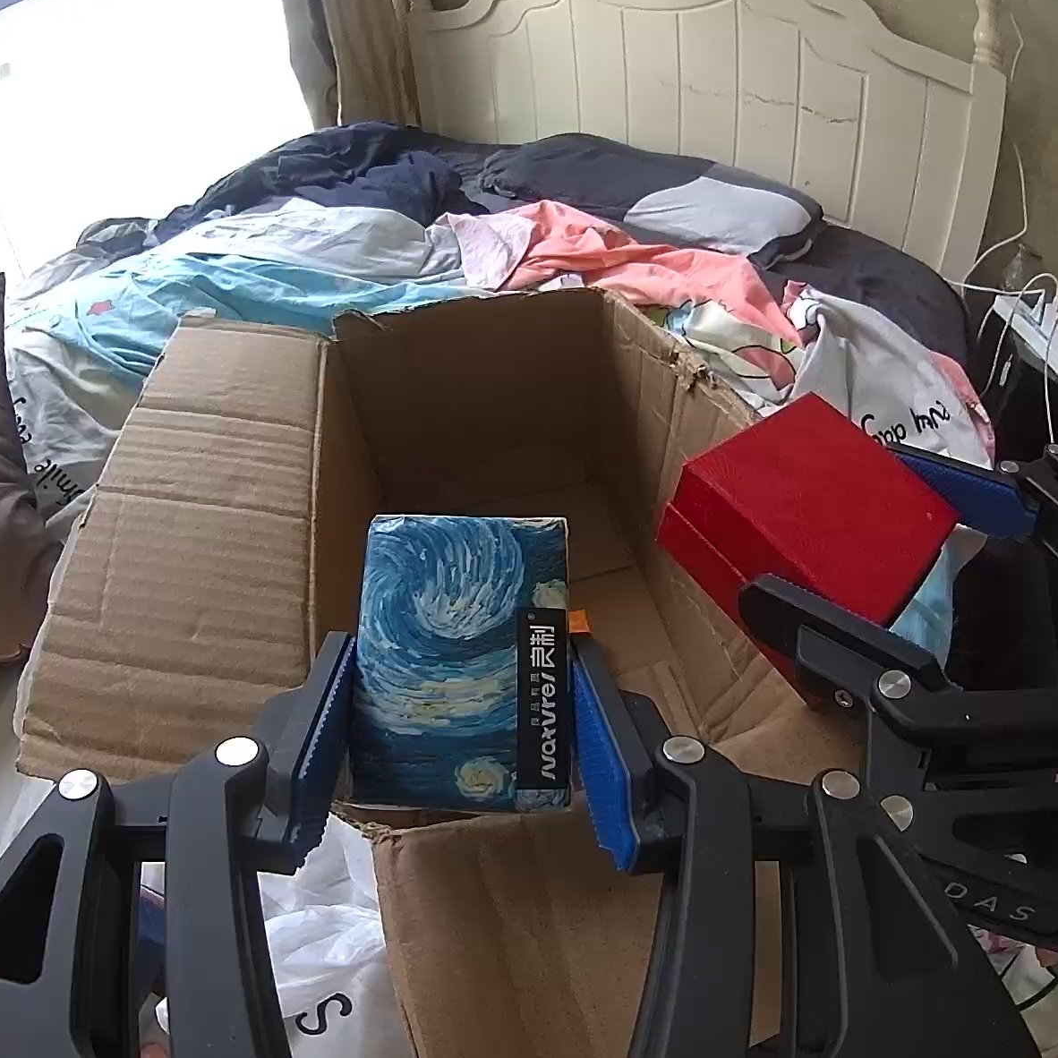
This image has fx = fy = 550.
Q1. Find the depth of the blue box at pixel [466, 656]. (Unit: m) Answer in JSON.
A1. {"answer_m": 0.106}

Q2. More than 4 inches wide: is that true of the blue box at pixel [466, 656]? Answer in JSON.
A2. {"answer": false}

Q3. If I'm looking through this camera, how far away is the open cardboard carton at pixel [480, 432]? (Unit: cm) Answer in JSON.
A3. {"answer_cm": 34.9}

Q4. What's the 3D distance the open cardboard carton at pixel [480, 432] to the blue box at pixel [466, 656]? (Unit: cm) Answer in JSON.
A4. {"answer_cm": 25.5}

